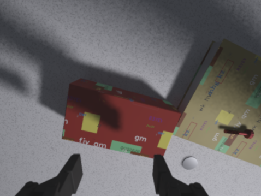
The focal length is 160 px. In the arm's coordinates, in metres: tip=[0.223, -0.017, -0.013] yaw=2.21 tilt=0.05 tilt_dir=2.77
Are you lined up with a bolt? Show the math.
Bolt: at (245, 132)
Where the gripper would land: (118, 142)
Error right in the image ~ 0.159 m
Error up in the image ~ 0.000 m
Image right, in the arm's axes = (cos(yaw), sin(yaw)) = (cos(2.21), sin(2.21)) = (-0.597, 0.803)
Image up, in the arm's axes = (-sin(yaw), cos(yaw)) = (-0.803, -0.597)
Move = error right * image right + error up * image up = 0.159 * (-0.597, 0.803) + 0.000 * (-0.803, -0.597) = (-0.095, 0.128) m
Goal = tip + move = (0.223, -0.017) + (-0.095, 0.128) = (0.128, 0.111) m
Length of the move = sqrt((-0.095)**2 + 0.128**2) = 0.159 m
Lined up (within 0.02 m)? 0.159 >= 0.02, so no
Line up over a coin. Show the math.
Coin: at (189, 162)
Where the gripper would land: (118, 142)
Error right in the image ~ 0.109 m
Error up in the image ~ -0.065 m
Image right, in the arm's axes = (cos(yaw), sin(yaw)) = (cos(2.21), sin(2.21)) = (-0.597, 0.803)
Image up, in the arm's axes = (-sin(yaw), cos(yaw)) = (-0.803, -0.597)
Move = error right * image right + error up * image up = 0.109 * (-0.597, 0.803) + (-0.065) * (-0.803, -0.597) = (-0.013, 0.126) m
Goal = tip + move = (0.223, -0.017) + (-0.013, 0.126) = (0.210, 0.109) m
Length of the move = sqrt((-0.013)**2 + 0.126**2) = 0.127 m
Already lined up (within 0.02 m)? 0.127 >= 0.02, so no
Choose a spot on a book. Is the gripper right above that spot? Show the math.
Book: at (242, 105)
Where the gripper would land: (118, 142)
Error right in the image ~ 0.150 m
Error up in the image ~ 0.034 m
Image right, in the arm's axes = (cos(yaw), sin(yaw)) = (cos(2.21), sin(2.21)) = (-0.597, 0.803)
Image up, in the arm's axes = (-sin(yaw), cos(yaw)) = (-0.803, -0.597)
Move = error right * image right + error up * image up = 0.150 * (-0.597, 0.803) + 0.034 * (-0.803, -0.597) = (-0.117, 0.100) m
Goal = tip + move = (0.223, -0.017) + (-0.117, 0.100) = (0.106, 0.083) m
Length of the move = sqrt((-0.117)**2 + 0.100**2) = 0.154 m
Lined up (within 0.02 m)? 0.154 >= 0.02, so no
